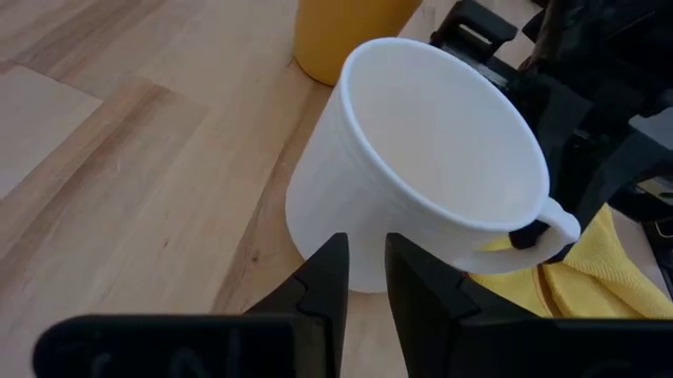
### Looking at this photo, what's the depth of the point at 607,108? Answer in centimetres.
17.1

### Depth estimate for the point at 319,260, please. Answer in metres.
0.082

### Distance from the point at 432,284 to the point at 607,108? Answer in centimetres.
16.7

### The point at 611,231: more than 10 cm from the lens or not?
yes

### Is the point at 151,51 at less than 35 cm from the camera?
yes

